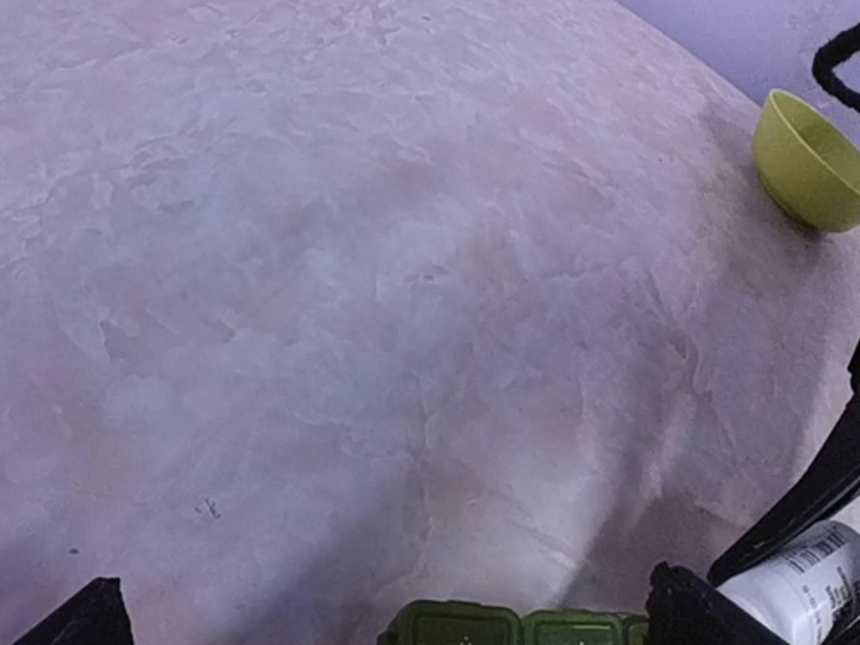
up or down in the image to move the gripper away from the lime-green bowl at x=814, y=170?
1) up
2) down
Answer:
2)
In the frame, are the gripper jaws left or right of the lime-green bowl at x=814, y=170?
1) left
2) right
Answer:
1)
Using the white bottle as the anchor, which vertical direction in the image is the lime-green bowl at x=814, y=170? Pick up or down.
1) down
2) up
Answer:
2)
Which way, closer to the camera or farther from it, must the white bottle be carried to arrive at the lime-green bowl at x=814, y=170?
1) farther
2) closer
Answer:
1)
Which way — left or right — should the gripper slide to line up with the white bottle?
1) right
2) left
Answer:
1)
